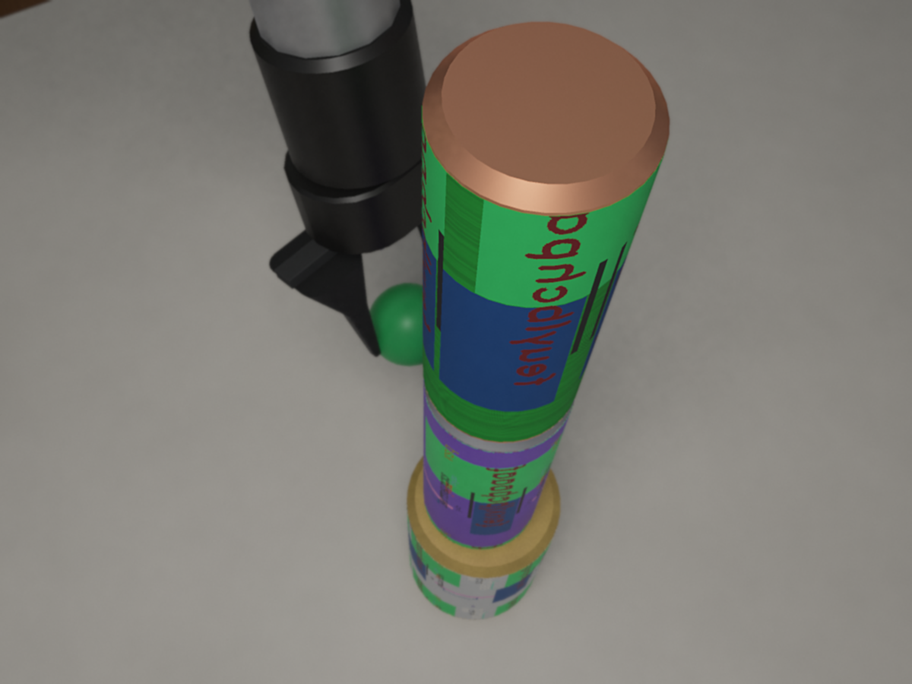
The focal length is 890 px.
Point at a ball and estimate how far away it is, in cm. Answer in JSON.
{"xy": [400, 324], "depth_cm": 43.6}
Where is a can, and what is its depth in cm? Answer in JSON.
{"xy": [528, 216], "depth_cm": 18.1}
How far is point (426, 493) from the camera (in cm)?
39.2
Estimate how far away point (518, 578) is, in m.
0.432
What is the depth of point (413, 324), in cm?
43.6
